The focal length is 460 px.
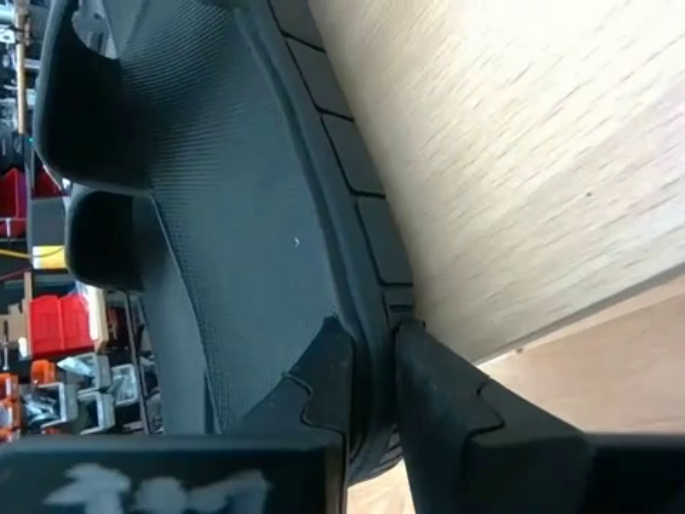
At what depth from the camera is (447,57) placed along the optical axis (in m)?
0.11

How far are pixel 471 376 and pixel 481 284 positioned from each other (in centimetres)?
3.0

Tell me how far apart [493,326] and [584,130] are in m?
0.04

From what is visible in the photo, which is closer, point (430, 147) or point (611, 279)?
point (611, 279)

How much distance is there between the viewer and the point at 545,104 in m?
0.09

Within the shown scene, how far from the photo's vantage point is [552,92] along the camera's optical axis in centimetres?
8.8

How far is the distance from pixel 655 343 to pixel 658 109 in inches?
6.86

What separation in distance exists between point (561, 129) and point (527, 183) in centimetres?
1.1

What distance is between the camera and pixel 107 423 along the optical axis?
1765mm

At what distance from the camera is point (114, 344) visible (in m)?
1.98

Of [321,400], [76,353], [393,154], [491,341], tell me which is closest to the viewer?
[321,400]

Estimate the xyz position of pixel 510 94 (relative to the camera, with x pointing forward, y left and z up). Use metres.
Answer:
(0.095, -0.034, 0.033)

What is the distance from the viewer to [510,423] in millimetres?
61

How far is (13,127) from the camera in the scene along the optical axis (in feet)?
12.59

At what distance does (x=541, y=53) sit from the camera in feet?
0.29

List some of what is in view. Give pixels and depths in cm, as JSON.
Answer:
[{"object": "shelf board", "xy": [580, 159], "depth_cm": 8.4}]

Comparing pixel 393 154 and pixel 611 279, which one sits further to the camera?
pixel 393 154

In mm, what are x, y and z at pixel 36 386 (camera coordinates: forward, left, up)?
(1688, 1160, -490)
